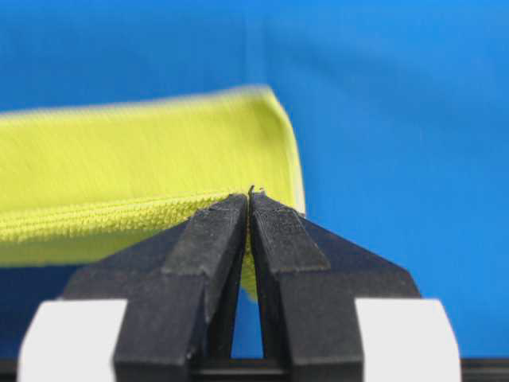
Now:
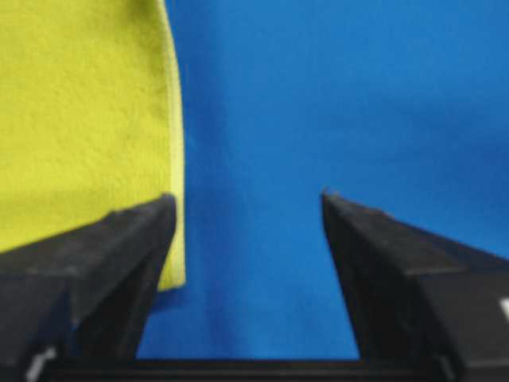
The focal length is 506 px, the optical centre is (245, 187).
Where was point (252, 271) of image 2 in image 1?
out of view
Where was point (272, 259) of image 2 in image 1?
out of view
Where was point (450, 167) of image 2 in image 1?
out of view
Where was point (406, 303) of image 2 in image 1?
on the gripper
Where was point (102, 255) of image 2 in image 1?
on the gripper
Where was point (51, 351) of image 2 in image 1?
on the gripper
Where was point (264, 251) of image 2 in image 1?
out of view
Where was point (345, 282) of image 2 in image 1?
on the gripper
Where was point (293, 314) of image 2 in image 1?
out of view
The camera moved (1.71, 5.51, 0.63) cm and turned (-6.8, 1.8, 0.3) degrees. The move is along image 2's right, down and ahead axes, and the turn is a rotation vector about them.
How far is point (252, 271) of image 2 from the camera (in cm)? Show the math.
Same point in image 1: out of view, so can't triangulate
Depth ~ 18.7 cm
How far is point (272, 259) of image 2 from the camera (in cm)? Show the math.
Same point in image 1: out of view, so can't triangulate
Depth ~ 18.9 cm
